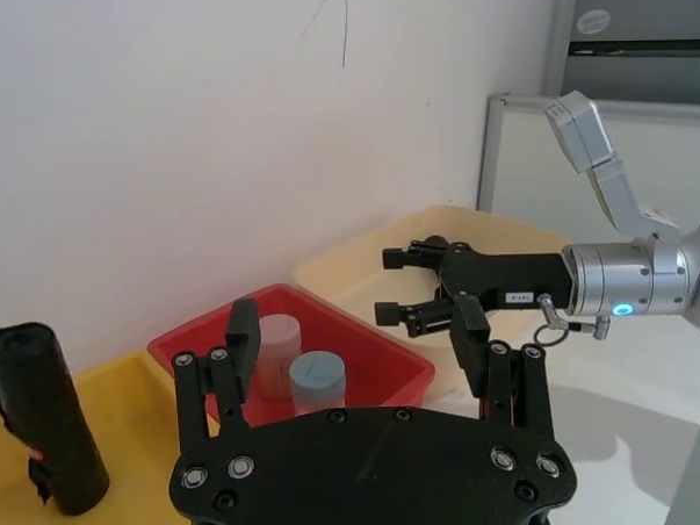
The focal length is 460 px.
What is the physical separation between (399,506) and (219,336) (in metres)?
0.493

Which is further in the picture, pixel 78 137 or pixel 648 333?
pixel 648 333

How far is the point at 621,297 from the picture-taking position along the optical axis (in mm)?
350

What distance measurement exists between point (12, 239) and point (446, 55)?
2.274 feet

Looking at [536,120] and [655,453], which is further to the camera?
[536,120]

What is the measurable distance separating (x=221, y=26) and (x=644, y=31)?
95.8cm

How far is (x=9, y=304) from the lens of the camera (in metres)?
0.391

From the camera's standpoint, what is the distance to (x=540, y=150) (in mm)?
884

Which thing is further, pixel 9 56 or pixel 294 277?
pixel 294 277

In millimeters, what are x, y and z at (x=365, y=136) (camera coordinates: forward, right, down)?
(702, 23, -193)

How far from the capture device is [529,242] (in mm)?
698

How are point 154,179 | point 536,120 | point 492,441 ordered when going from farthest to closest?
1. point 536,120
2. point 154,179
3. point 492,441

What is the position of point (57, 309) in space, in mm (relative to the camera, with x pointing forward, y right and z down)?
(423, -274, 44)

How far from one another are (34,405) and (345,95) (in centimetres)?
51.5

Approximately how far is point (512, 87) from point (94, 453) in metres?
1.025

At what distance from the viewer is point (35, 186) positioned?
38.5cm

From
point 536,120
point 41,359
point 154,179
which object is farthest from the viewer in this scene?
point 536,120

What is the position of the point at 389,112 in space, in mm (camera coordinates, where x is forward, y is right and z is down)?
(723, 62, -237)

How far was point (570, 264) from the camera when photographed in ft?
1.184

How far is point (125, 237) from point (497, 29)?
31.24 inches

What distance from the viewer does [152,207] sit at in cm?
47.6

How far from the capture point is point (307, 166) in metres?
0.635

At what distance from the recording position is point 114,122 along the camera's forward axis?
424 millimetres
